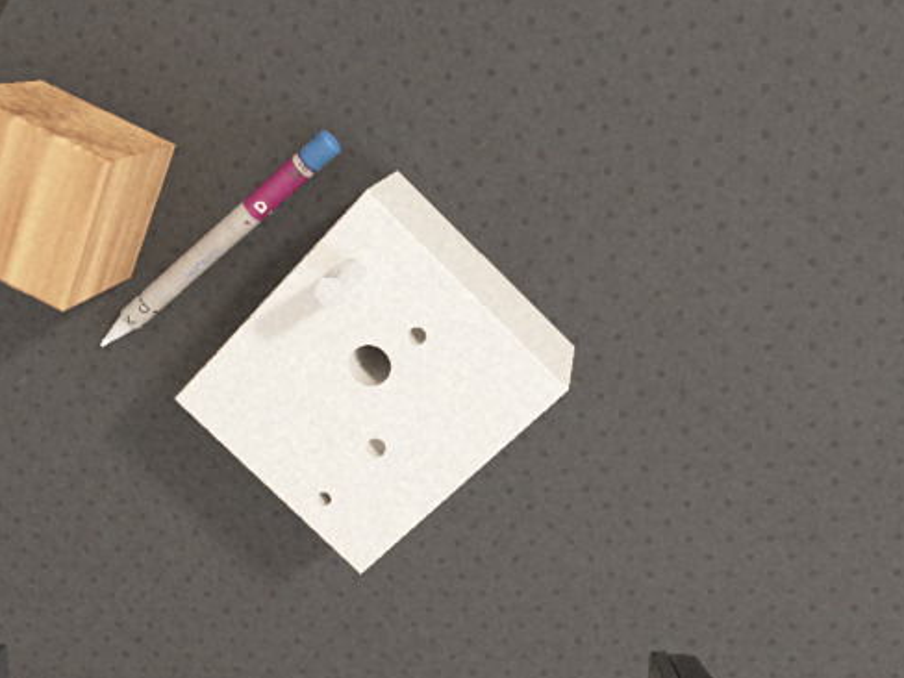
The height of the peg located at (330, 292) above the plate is 2.5cm.
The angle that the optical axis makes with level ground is 72°.
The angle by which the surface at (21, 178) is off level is 0°.
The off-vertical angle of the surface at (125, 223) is 0°.
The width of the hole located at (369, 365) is 1.3cm.
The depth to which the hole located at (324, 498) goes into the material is 0.6cm.
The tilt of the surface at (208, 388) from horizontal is 0°.
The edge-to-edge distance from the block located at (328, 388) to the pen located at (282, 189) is 1.7cm.
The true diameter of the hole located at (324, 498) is 0.5cm.
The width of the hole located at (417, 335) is 0.6cm.
